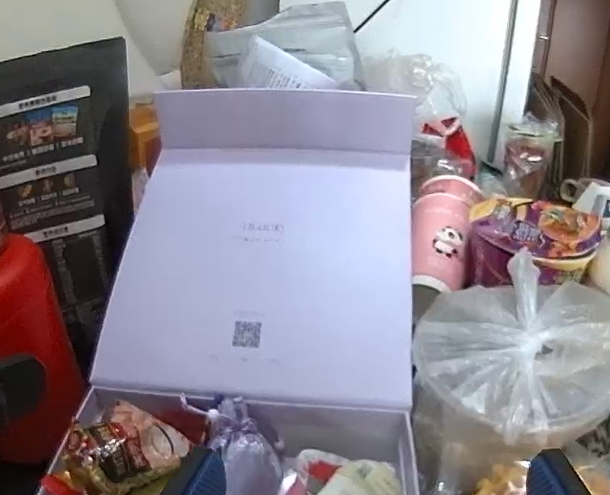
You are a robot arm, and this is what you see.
- From the camera's viewpoint, is the point at column 146, row 255 closer in than the point at column 38, row 41?
- yes
- Is the point at column 8, row 126 farther from the camera than the point at column 203, row 81, or is it the other way around?
- Between the point at column 8, row 126 and the point at column 203, row 81, the more distant from the lens is the point at column 203, row 81.
- Find the real distance, not the image one, between the point at column 203, row 81 and the point at column 38, row 41. Answer in centimeters.
- The point at column 203, row 81 and the point at column 38, row 41 are 22.1 cm apart.
- which one is more distant the point at column 342, row 420 or the point at column 230, row 481
- Of the point at column 342, row 420 and the point at column 230, row 481, the camera is farther from the point at column 342, row 420.
- Tell me the distance from the viewpoint to the point at column 510, row 332. Answer in centimeters.
- The distance between the lens and the point at column 510, row 332 is 29.7 cm.
